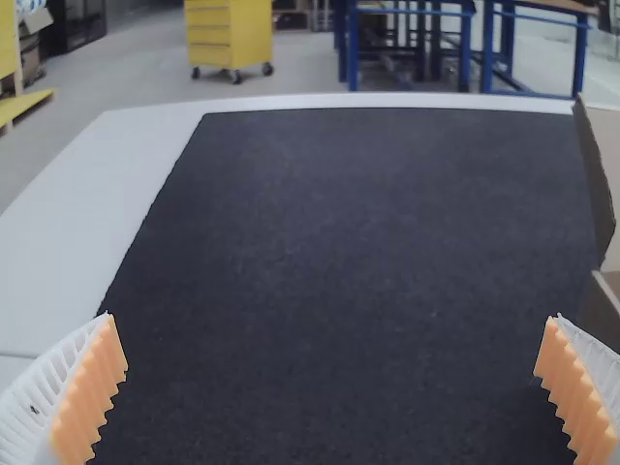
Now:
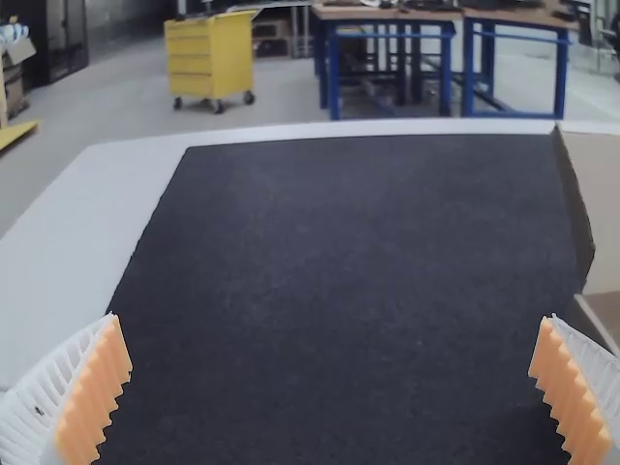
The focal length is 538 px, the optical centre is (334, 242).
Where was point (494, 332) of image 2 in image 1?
[510, 308]
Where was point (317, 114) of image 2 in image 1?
[335, 86]
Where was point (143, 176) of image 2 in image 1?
[159, 142]
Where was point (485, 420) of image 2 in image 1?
[499, 397]
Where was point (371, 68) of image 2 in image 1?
[391, 43]
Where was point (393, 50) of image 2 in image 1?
[413, 27]
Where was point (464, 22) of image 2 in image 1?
[485, 2]
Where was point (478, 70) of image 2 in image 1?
[497, 50]
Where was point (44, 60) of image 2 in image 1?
[61, 30]
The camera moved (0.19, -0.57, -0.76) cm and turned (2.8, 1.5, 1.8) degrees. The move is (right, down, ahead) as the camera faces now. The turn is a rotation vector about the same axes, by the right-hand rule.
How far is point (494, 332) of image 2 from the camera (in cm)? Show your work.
Match in image 1: (510, 308)
Lens distortion: too large to triangulate
Depth by eye: about 43.8 cm
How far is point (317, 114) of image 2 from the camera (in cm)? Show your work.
Match in image 1: (335, 86)
Lens distortion: small
With the camera's turn undone = (335, 86) rotated by (-2.8, -1.5, -1.8) degrees = (317, 114)
Shift in x = 317 - 317 = 0 px, too small to triangulate
Depth by eye: about 419.4 cm
